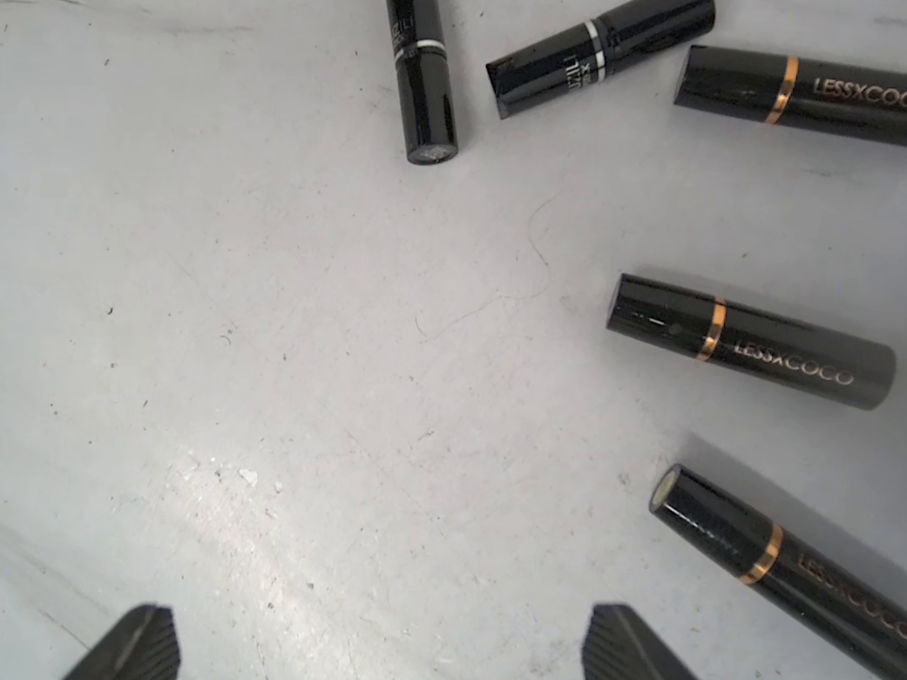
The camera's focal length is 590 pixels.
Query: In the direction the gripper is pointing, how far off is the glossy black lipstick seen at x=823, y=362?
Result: 0.088 m
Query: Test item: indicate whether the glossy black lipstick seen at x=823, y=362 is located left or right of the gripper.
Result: right
